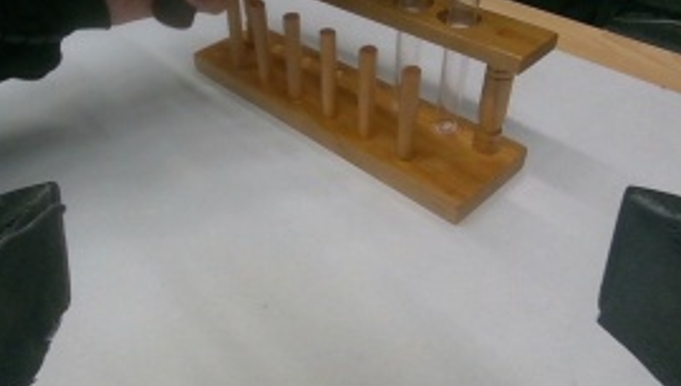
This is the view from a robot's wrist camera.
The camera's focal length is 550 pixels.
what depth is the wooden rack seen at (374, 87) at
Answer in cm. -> 30.8 cm
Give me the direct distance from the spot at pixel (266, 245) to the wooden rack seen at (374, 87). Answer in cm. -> 10.6 cm
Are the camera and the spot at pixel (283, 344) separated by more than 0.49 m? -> no
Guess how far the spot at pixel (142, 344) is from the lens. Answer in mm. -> 240 mm
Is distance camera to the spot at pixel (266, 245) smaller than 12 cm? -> no
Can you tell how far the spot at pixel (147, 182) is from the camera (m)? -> 0.322 m
